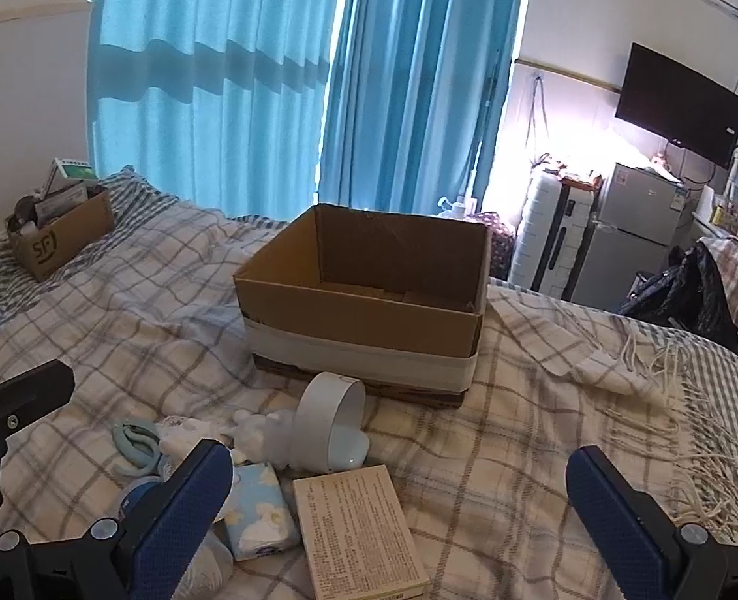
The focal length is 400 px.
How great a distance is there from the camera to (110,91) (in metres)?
0.844

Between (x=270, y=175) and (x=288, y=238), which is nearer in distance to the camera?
(x=288, y=238)

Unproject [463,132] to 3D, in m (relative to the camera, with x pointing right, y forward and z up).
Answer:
(0.517, 2.103, 0.956)

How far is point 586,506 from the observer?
0.267ft

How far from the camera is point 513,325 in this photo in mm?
463

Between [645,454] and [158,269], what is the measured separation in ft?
2.268

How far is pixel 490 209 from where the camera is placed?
219.2cm

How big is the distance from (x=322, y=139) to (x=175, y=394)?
2128mm

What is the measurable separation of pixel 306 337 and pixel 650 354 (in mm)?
444

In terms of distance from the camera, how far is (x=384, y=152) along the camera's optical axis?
7.545ft

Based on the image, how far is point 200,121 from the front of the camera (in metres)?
1.230

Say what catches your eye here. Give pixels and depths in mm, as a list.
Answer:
- white tape roll [329,420]: 282 mm
- flat beige box [359,536]: 242 mm
- blue tissue pack [261,511]: 265 mm
- open cardboard box [361,308]: 322 mm
- small fridge [629,243]: 1591 mm
- clothes-draped chair [728,288]: 841 mm

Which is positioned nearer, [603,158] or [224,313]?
[224,313]

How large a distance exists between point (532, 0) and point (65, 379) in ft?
7.738

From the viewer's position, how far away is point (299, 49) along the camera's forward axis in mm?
1634

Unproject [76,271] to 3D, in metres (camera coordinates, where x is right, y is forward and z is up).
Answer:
(-0.505, 0.562, 0.059)

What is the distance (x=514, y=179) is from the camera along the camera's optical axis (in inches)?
81.50

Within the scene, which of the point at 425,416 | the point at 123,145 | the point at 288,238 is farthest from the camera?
the point at 123,145
